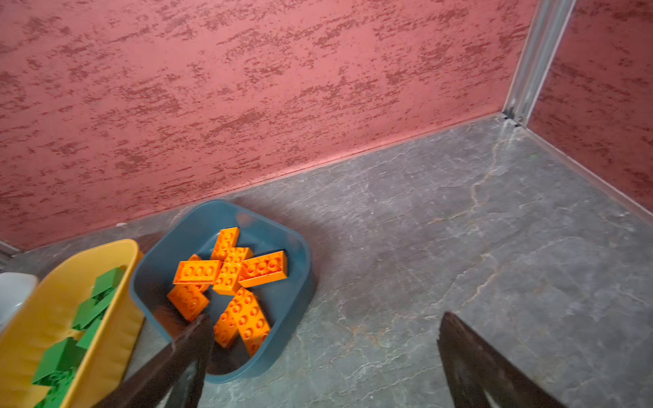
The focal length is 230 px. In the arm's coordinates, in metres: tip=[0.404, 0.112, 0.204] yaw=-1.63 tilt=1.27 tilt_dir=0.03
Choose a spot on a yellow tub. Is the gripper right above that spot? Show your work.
Yellow tub: pixel (103, 359)
Where the gripper would land: (372, 397)
Gap right in the picture ≈ -0.301 m
Gap up in the picture ≈ 0.037 m
Picture right, in the arm's axes = (cos(yaw), sin(yaw)) = (cos(-1.63), sin(-1.63)) = (-0.059, -0.998)
Picture up, in the arm's axes = (-sin(yaw), cos(yaw)) = (0.998, -0.059)
Move = gap right * picture right + gap up * picture up = -0.301 * (-0.059, -0.998) + 0.037 * (0.998, -0.059) = (0.055, 0.298) m
New position = tip + move = (0.404, 0.112) + (0.055, 0.298) = (0.459, 0.410) m
Distance to move = sqrt(0.055^2 + 0.298^2) = 0.303 m
Lined up (within 0.02 m)? 0.303 >= 0.02, so no
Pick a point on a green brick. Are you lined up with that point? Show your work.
Green brick: pixel (107, 281)
Where the gripper would land: (372, 397)
Gap right in the picture ≈ -0.387 m
Gap up in the picture ≈ 0.142 m
Picture right, in the arm's axes = (cos(yaw), sin(yaw)) = (cos(-1.63), sin(-1.63)) = (-0.059, -0.998)
Picture up, in the arm's axes = (-sin(yaw), cos(yaw)) = (0.998, -0.059)
Move = gap right * picture right + gap up * picture up = -0.387 * (-0.059, -0.998) + 0.142 * (0.998, -0.059) = (0.165, 0.378) m
New position = tip + move = (0.404, 0.112) + (0.165, 0.378) = (0.569, 0.490) m
Distance to move = sqrt(0.165^2 + 0.378^2) = 0.412 m
Lined up (within 0.02 m)? 0.412 >= 0.02, so no
